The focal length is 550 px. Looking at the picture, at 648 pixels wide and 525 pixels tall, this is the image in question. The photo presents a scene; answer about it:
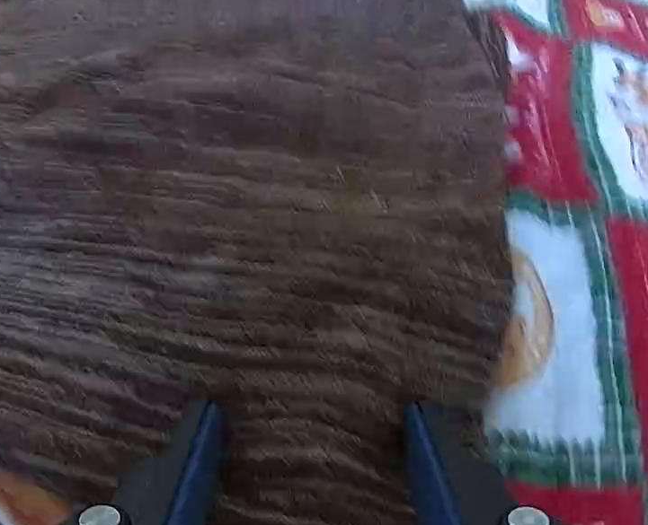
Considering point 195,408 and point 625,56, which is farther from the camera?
point 625,56

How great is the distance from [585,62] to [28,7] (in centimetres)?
29.9

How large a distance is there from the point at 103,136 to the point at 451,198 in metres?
0.115

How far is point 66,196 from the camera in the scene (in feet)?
0.543

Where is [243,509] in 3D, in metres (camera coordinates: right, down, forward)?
(-0.016, 0.050, 0.102)

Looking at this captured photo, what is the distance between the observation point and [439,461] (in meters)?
0.090

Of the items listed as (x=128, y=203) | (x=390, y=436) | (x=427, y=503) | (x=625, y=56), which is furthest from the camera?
(x=625, y=56)

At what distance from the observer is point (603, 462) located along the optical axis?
0.119 meters

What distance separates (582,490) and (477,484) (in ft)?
0.171

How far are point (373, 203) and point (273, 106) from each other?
0.057 metres

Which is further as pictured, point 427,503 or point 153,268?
point 153,268

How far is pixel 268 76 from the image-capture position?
0.195 m

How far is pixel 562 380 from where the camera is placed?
0.441 ft

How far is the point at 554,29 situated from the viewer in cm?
27.4

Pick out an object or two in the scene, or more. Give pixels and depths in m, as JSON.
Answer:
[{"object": "brown knitted garment", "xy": [142, 193], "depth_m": 0.162}]

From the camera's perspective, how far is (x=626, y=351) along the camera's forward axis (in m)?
0.140

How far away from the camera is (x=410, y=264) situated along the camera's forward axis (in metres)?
0.138

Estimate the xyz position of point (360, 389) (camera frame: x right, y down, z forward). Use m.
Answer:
(0.008, 0.027, 0.117)
